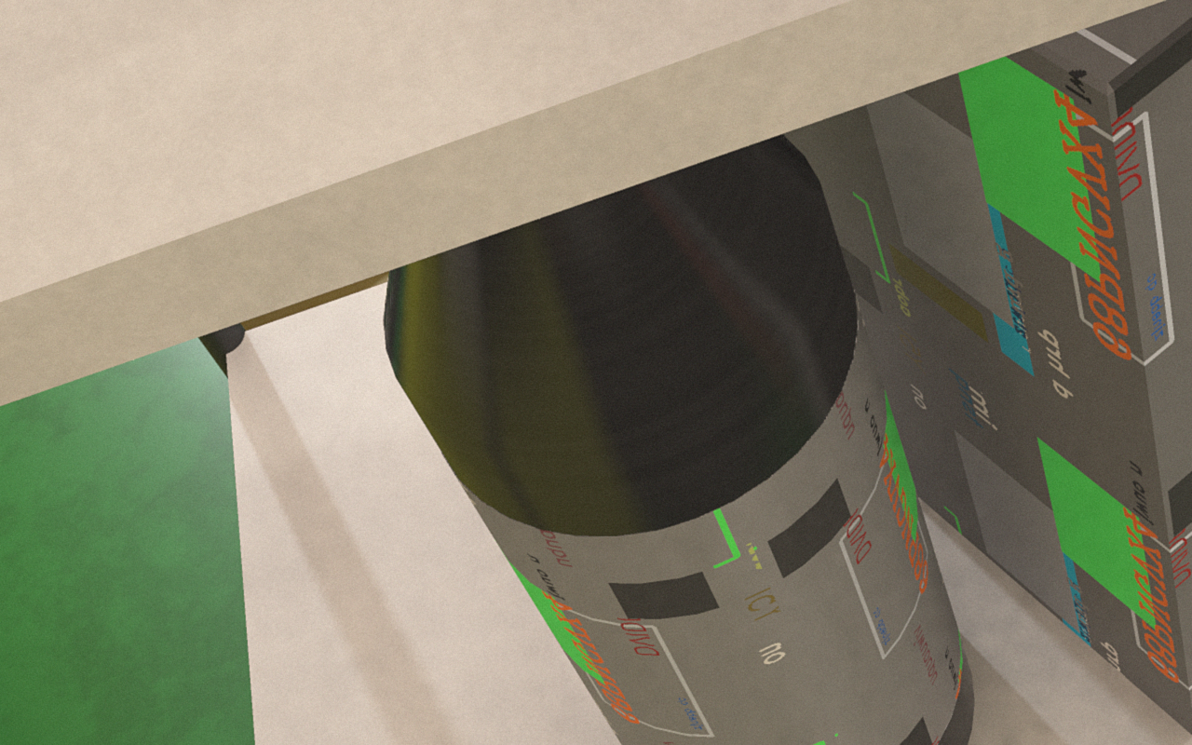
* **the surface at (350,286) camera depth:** 0.765 m.
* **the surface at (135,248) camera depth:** 0.184 m.
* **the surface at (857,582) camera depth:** 0.290 m.
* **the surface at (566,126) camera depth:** 0.181 m.
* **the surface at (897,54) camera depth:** 0.182 m.
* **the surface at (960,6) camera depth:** 0.179 m.
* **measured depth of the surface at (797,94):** 0.183 m.
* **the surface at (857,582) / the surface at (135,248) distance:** 0.140 m.
